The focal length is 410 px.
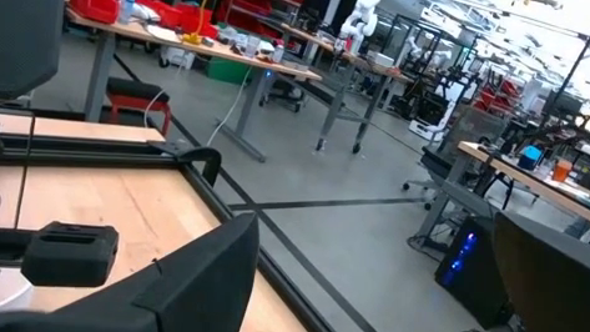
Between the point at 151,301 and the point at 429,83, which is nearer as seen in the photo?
the point at 151,301

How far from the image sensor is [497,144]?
108.29 inches

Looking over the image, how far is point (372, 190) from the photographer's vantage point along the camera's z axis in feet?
11.557

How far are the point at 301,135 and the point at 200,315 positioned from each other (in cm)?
411.8

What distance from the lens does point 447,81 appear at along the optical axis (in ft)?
16.625

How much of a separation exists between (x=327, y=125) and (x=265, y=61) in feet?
4.117

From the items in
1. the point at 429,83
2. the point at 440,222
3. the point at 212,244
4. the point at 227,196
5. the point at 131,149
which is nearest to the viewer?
the point at 212,244

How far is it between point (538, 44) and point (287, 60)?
319.0 centimetres

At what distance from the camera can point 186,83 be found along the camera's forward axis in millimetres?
4411

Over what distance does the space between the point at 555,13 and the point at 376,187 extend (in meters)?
2.939

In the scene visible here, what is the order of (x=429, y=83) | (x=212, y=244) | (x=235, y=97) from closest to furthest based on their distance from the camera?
(x=212, y=244), (x=235, y=97), (x=429, y=83)

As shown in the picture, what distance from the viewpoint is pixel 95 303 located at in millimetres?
64

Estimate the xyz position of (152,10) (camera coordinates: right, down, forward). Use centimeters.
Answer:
(-84.5, -93.2, 248.4)

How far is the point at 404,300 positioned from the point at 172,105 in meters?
2.546

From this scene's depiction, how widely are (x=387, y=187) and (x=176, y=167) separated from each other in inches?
123.06

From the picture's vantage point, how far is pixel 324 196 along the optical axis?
306.7 cm

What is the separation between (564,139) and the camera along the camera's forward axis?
7.808ft

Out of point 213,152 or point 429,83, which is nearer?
point 213,152

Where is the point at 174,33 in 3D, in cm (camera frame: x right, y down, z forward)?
(-71.4, -79.2, 246.2)

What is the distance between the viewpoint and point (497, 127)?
282.2cm

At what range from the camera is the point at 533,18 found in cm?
436.2

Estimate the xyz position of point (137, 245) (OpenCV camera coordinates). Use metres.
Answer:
(-0.209, 0.106, 0.564)

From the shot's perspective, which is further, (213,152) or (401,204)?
(401,204)
